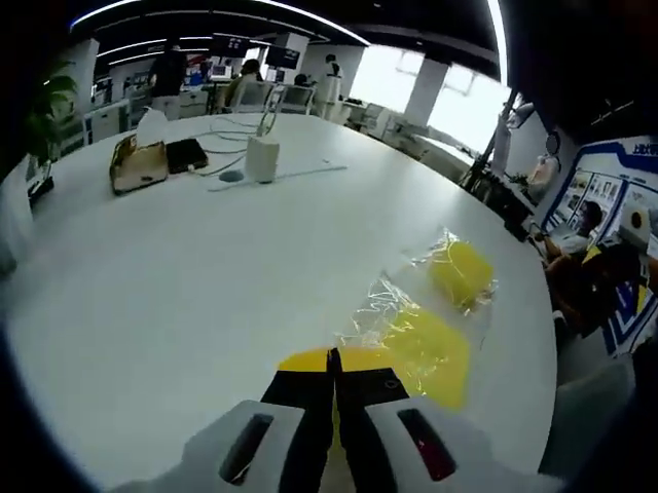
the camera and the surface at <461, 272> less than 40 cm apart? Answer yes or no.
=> yes
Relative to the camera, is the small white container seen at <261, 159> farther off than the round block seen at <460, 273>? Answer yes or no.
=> yes
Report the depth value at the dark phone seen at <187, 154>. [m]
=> about 0.308 m
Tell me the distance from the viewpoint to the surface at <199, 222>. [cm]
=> about 21.2 cm
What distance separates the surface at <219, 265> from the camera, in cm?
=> about 17.9 cm
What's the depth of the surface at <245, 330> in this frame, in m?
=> about 0.143 m
